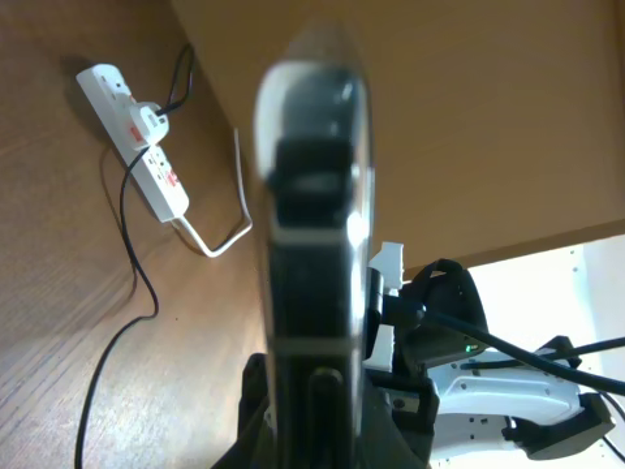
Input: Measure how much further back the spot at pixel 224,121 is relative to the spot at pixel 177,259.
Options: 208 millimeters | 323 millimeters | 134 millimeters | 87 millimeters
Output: 323 millimeters
